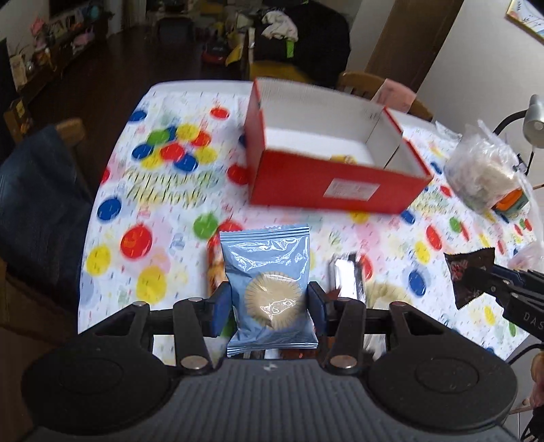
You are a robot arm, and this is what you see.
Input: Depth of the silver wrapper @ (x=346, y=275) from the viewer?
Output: about 12.4 inches
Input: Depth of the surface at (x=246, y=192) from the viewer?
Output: about 15.0 inches
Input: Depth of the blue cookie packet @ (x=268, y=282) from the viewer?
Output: about 5.8 inches
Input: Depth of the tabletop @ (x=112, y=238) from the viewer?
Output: about 11.6 inches
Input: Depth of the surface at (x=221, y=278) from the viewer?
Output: about 10.3 inches
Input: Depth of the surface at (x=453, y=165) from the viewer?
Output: about 21.0 inches
